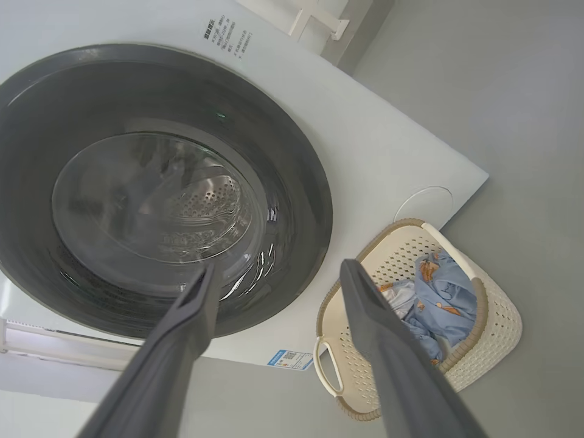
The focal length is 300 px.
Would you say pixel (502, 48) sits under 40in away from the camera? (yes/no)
Yes
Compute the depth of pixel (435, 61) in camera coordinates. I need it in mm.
783mm
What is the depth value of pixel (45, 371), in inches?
57.0in
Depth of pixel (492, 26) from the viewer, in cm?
66.0cm
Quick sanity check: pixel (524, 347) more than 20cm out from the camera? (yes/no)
Yes
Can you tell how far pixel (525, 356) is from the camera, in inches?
15.6in
